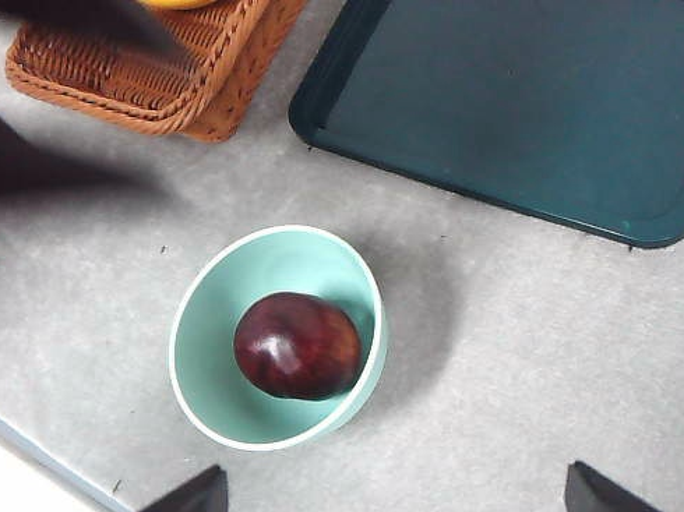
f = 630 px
[INFO] up-down alignment to the dark teal tray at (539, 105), tool frame: up: 0.063 metres
[INFO] fingertip-to-bowl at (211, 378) lateral offset: left: 0.103 metres
[INFO] lateral correction for the dark teal tray: right
